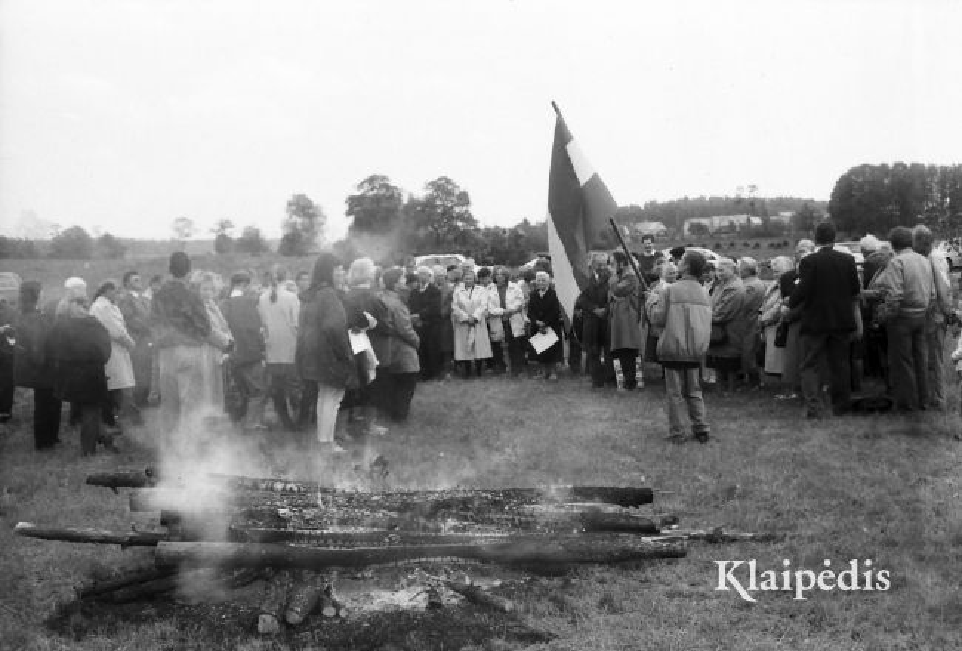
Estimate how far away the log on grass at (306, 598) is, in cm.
472.7
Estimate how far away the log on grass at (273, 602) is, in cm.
487.3
